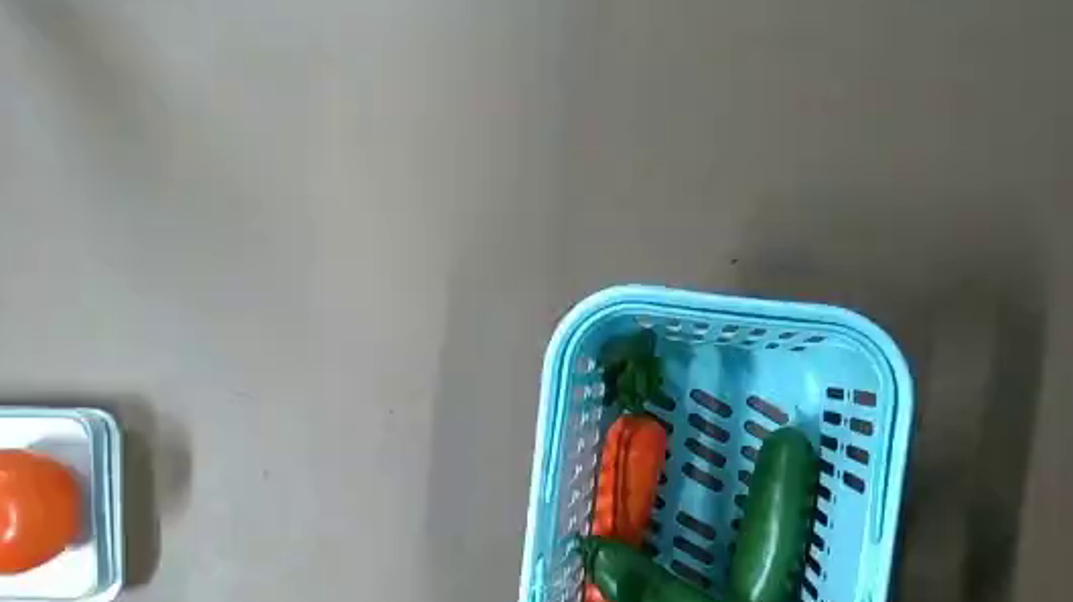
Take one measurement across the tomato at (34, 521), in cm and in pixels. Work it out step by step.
Physical size ~ 7.6 cm
Opposite edges: (34, 455), (34, 568)
Size in the image = 568 - 455 = 113 px
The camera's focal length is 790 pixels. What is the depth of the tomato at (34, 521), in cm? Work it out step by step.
Depth = focal length * physical size / size in the image = 790 * 7.6 / 113 = 53.1 cm
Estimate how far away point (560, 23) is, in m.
0.57
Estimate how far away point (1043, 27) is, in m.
0.55
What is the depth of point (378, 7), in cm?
57.3
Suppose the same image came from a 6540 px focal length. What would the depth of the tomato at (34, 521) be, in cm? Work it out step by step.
Depth = focal length * physical size / size in the image = 6540 * 7.6 / 113 = 439.9 cm
